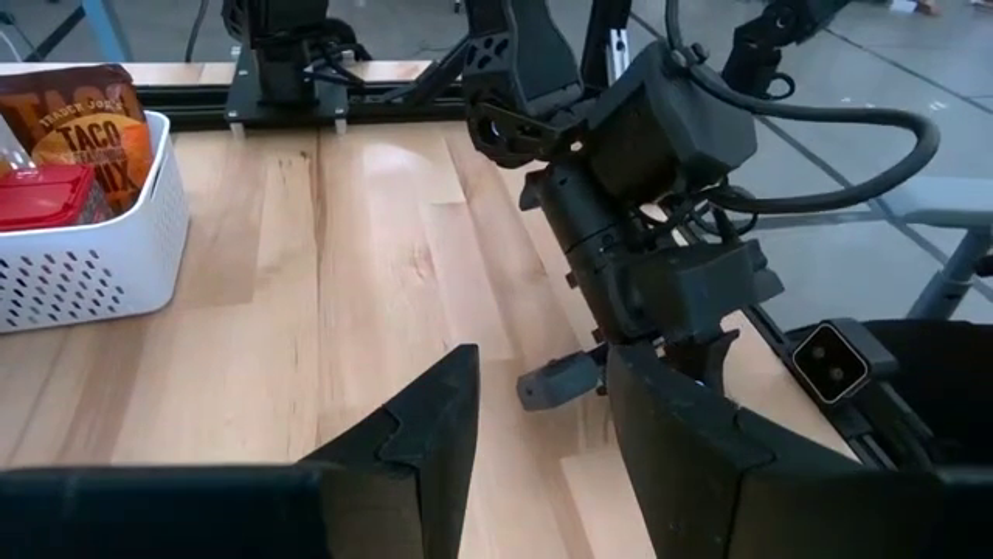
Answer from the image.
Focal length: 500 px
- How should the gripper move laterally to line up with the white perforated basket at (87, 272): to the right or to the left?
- Left
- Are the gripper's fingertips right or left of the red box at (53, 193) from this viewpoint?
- Right
